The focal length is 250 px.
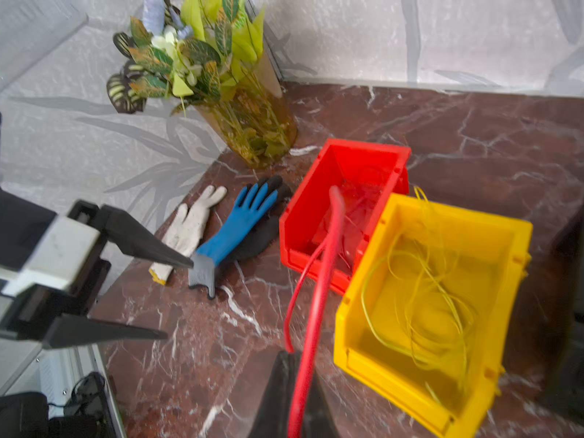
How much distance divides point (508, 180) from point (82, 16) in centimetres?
71.7

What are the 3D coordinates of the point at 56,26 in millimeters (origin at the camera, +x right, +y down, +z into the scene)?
(-401, -306, 420)

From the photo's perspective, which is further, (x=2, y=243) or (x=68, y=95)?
(x=68, y=95)

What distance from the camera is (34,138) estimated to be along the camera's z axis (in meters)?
0.449

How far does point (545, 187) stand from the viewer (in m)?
0.287

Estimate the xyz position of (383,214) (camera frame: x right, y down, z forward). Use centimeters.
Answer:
(10.1, -0.5, 27.0)

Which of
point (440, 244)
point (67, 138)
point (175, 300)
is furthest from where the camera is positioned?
point (67, 138)

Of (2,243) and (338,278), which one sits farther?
(338,278)

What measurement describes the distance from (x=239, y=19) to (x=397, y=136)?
0.952ft

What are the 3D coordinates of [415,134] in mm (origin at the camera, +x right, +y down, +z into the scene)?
(201, -128, 403)

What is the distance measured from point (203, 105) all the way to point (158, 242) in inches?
10.83

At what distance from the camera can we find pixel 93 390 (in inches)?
16.09

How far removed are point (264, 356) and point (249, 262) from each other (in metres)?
0.139

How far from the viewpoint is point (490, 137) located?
0.346 meters

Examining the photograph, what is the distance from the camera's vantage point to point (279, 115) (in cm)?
48.5

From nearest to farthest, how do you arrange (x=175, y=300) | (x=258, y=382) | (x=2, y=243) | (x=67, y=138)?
(x=2, y=243)
(x=258, y=382)
(x=175, y=300)
(x=67, y=138)

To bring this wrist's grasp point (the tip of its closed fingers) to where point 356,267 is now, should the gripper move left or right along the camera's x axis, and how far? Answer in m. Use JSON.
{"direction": "right", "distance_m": 0.070}

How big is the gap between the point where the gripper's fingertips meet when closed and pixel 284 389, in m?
0.024

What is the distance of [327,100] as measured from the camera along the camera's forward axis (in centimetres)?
54.8

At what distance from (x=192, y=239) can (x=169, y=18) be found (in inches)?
13.60

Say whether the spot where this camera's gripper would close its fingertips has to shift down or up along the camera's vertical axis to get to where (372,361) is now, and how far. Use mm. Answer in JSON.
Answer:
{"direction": "down", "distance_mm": 78}

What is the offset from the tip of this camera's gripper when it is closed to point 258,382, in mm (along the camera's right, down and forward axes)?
(-44, 145, 221)

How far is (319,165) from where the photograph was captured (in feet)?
1.157

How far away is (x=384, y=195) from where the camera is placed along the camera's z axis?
0.925ft

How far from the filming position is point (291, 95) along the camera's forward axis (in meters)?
0.623

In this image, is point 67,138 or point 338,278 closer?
point 338,278

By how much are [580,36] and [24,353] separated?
109.9 centimetres
